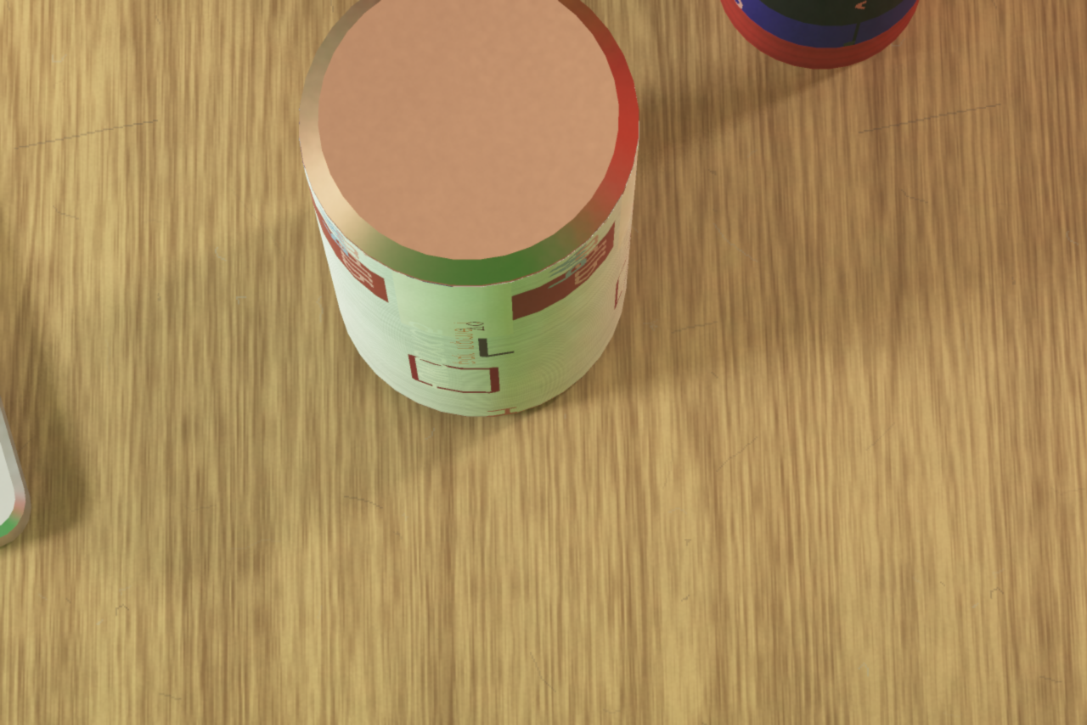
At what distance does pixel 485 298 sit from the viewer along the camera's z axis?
2.054 ft

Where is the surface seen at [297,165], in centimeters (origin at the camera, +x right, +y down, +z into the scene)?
(-5.7, -4.5, 74.6)

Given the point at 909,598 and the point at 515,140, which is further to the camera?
the point at 909,598

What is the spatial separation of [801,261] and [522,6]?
13.8 cm

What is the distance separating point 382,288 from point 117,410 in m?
0.12

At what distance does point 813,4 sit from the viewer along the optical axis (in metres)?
0.71

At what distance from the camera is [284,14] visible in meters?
0.76

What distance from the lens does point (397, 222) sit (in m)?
0.61

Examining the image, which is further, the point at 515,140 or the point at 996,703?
the point at 996,703

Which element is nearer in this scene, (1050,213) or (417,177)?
(417,177)

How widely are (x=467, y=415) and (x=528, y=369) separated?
0.04m

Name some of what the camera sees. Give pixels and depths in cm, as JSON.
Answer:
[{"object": "can", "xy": [474, 193], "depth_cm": 61.7}]

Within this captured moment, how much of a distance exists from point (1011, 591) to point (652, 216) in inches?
4.65

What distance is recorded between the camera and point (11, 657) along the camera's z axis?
2.358ft

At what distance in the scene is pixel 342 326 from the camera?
0.74m

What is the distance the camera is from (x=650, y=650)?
0.72 meters

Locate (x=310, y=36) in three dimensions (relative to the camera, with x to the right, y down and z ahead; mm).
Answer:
(-54, -76, 753)

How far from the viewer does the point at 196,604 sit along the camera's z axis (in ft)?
2.37
